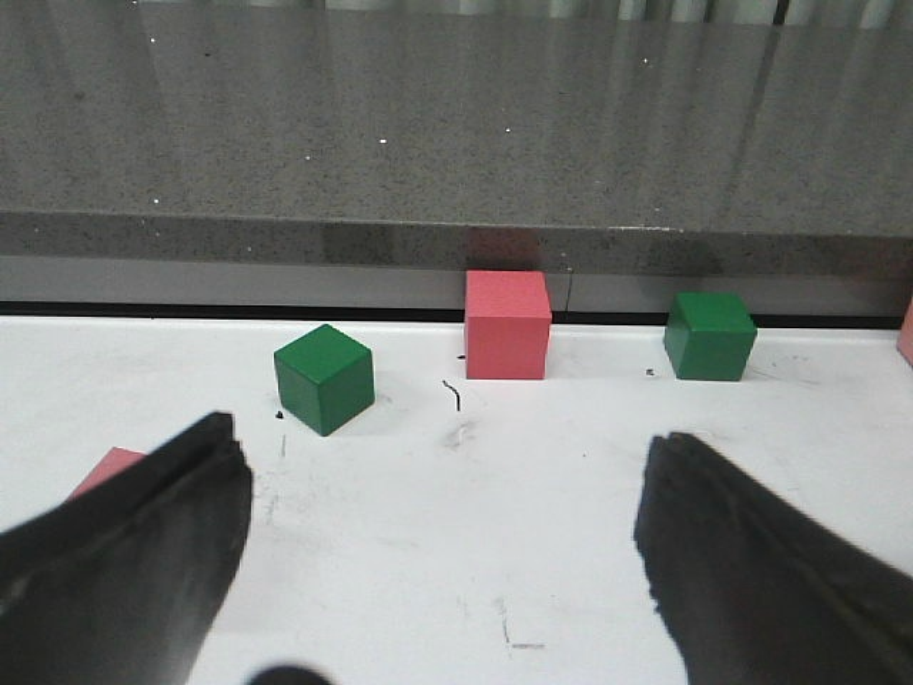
Set the gripper width for the pink cube near (x=508, y=310): how wide is it?
[A] 6 centimeters
[B] 2 centimeters
[C] 3 centimeters

A

Depth of the pink cube near (x=508, y=310) from the viewer?
[A] 16 centimeters
[B] 50 centimeters
[C] 28 centimeters
[D] 89 centimeters

B

